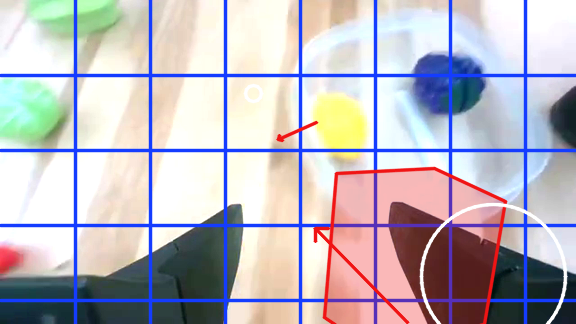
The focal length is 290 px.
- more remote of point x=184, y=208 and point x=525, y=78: point x=525, y=78
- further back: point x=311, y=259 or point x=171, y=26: point x=171, y=26
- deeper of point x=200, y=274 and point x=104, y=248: point x=104, y=248
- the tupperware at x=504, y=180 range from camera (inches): 10
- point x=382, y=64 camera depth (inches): 11
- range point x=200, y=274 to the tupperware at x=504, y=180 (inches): 11
